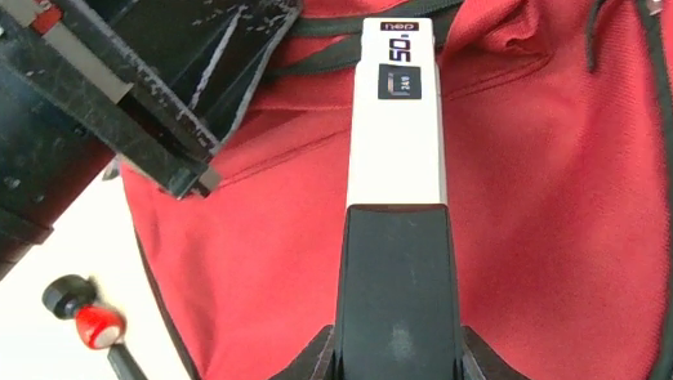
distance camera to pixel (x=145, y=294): 513 mm.
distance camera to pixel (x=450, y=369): 107 mm.
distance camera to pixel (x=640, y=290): 179 mm.
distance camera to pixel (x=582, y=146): 192 mm.
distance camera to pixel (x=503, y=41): 192 mm.
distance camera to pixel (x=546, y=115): 201 mm.
